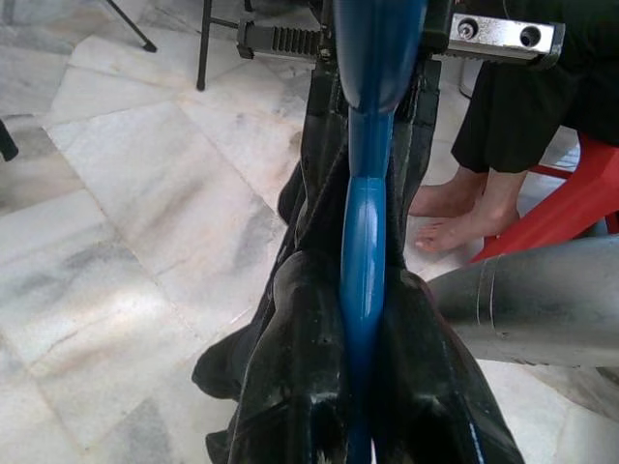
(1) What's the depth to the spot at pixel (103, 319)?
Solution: 805 millimeters
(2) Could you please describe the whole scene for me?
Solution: The camera looks down past black gripper fingers, with a long, glossy blue object between them, towards a floor of pale, marble-like tiles. On the right are a person's bare feet and dark trousers, part of a red piece of furniture, and a thick grey cylindrical object. Thin black legs, perhaps from furniture or a stand, are visible at the upper left.
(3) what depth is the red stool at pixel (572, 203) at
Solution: 719 millimeters
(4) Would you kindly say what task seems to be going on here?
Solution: Something seems to be being held or moved with the gripper, but the exact task isn't clear from this photo.
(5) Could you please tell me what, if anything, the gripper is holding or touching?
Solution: The gripper appears to be holding a long, glossy blue object between its black fingers.
